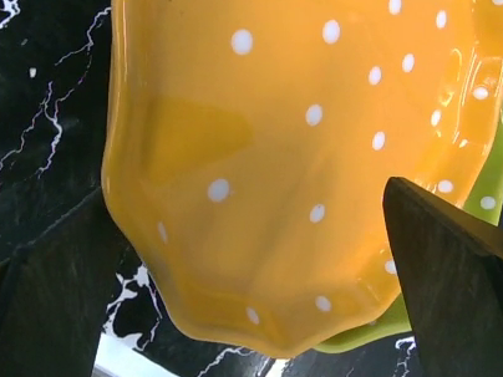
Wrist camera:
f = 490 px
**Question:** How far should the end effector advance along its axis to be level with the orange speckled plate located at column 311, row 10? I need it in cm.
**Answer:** Around 5.3 centimetres forward.

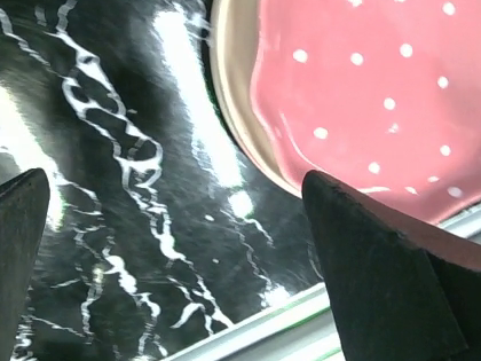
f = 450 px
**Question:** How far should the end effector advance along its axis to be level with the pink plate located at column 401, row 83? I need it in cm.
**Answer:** Around 10.1 centimetres forward.

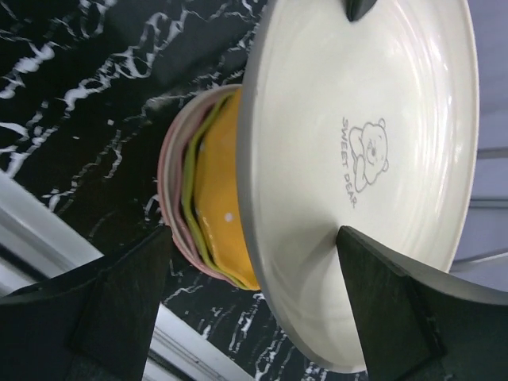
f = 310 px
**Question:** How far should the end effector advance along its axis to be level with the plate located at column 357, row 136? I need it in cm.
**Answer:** Around 3.8 centimetres forward.

